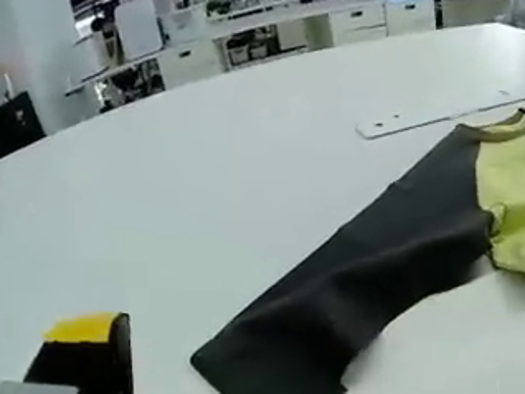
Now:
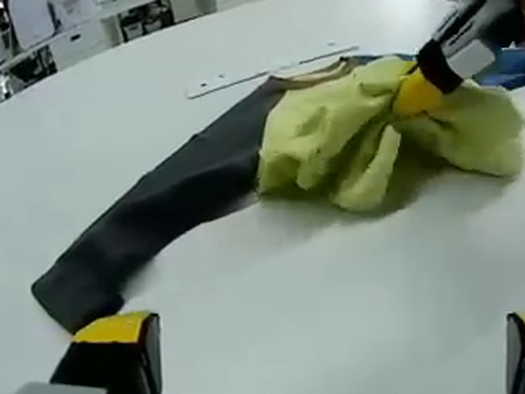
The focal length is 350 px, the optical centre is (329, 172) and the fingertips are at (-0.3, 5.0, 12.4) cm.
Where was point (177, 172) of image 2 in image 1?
[396, 231]
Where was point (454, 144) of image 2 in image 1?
out of view
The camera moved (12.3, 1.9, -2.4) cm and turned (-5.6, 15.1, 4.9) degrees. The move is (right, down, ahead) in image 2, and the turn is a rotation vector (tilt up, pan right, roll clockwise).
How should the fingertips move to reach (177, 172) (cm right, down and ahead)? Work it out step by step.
Same point in image 1: (396, 231)
Lens distortion: too large to triangulate
Depth by eye: about 32.9 cm
Right of the camera: about -15.3 cm
Down from the camera: about 0.0 cm
From the fingertips = (right, down, depth) - fingertips = (-15.3, 0.0, 32.9) - (-0.3, 5.0, 12.4) = (-15.0, -5.0, 20.5) cm
If I closed now, would that point be between the fingertips? no
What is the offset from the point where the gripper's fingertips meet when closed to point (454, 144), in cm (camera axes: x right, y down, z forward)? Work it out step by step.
Same point in image 1: out of view, so can't triangulate
Depth by eye: about 28.7 cm
Right of the camera: about 10.8 cm
Down from the camera: about -2.4 cm
From the fingertips = (right, down, depth) - fingertips = (10.8, -2.4, 28.7) - (-0.3, 5.0, 12.4) = (11.1, -7.4, 16.3) cm
If I closed now, would that point be between the fingertips? no
